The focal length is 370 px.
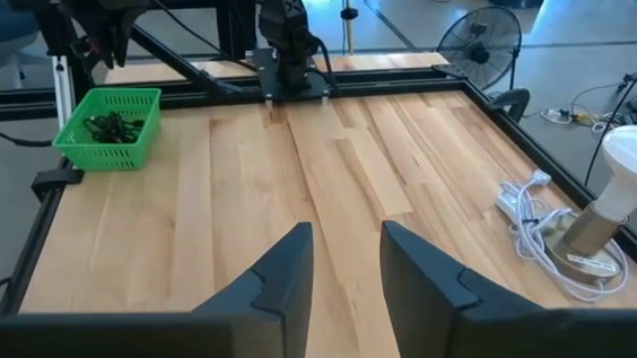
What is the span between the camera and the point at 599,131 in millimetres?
2309

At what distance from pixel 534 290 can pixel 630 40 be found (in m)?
4.40

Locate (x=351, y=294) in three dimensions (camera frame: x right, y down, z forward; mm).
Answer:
(37, 129, 413)

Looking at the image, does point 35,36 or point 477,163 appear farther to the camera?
point 35,36

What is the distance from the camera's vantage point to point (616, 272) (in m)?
0.44

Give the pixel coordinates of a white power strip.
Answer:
(526, 208)

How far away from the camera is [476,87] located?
2.512 feet

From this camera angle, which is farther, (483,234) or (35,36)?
(35,36)

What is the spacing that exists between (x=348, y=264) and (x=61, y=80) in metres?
0.52

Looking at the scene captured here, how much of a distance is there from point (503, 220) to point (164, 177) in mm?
487

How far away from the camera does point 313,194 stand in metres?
0.53

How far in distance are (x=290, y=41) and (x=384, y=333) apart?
0.48m

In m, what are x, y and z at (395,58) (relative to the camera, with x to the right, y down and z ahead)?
(0.184, -0.288, 0.870)

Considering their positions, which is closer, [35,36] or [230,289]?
[230,289]

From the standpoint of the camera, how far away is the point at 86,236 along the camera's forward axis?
1.458 feet

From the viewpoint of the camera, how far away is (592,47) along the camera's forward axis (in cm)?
333.6

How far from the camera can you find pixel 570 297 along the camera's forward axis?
43.0 centimetres

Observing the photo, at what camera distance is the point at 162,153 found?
0.57 metres
